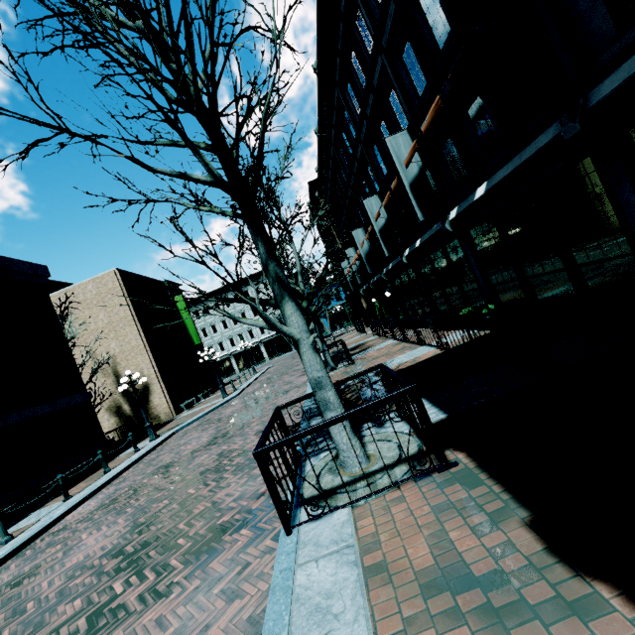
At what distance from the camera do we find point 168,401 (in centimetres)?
2339

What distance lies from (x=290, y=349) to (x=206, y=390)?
21.3m

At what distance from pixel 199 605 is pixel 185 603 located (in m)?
0.26

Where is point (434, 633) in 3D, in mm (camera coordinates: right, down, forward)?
(751, 2035, 2045)

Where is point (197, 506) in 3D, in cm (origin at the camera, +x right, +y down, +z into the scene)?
(-221, 350, 588)

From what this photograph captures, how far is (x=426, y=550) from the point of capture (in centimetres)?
270

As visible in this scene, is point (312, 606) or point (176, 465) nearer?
point (312, 606)

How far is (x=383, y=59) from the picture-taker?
33.5 ft

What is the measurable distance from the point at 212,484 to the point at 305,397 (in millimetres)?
3083

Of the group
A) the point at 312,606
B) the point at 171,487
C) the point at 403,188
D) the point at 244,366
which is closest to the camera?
the point at 312,606

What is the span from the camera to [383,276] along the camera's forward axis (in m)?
19.8

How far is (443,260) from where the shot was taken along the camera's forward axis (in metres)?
12.2

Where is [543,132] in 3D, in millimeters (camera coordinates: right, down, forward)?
(4332, -3552, 6094)

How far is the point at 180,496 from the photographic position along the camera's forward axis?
22.3 ft

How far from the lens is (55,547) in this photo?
6.89 m

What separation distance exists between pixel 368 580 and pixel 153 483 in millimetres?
8060

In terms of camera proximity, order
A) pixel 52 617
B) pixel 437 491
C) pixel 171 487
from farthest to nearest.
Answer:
pixel 171 487 > pixel 52 617 > pixel 437 491

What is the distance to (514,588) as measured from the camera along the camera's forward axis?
6.95 feet

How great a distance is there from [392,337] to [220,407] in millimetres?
10758

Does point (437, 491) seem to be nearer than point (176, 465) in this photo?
Yes

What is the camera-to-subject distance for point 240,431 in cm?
1051

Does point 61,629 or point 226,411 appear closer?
point 61,629

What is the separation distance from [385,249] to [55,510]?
15.3 meters
